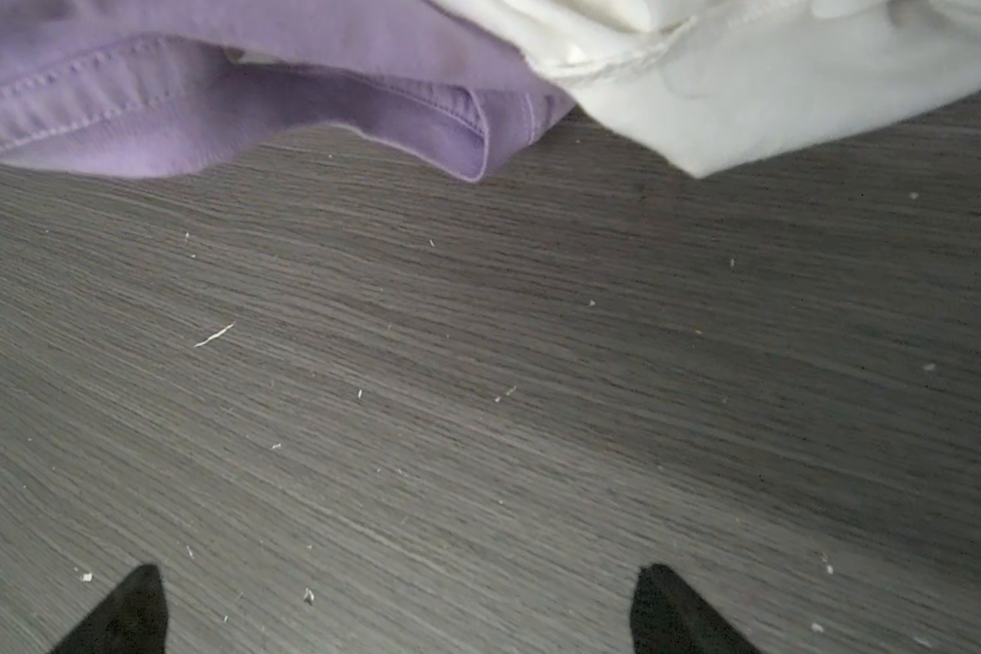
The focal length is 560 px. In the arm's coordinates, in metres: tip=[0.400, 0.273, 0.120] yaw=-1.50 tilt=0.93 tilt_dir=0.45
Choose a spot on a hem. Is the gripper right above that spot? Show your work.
Hem: pixel (90, 102)
Going straight down, the gripper lands at: (546, 544)
Offset right in the picture ≈ -0.040 m
Offset up in the picture ≈ 0.075 m
Picture right, in the arm's axes = (cos(yaw), sin(yaw)) = (cos(-1.50), sin(-1.50)) = (0.071, -0.997)
Picture up, in the arm's axes = (-sin(yaw), cos(yaw)) = (0.997, 0.071)
Move = offset right · picture right + offset up · picture up = -0.040 · (0.071, -0.997) + 0.075 · (0.997, 0.071) = (0.072, 0.045) m
Target = tip + move = (0.400, 0.273) + (0.072, 0.045) = (0.472, 0.318) m
Length of the move = √(0.072² + 0.045²) = 0.085 m
Lined up (within 0.02 m)? 0.085 ≥ 0.02, so no
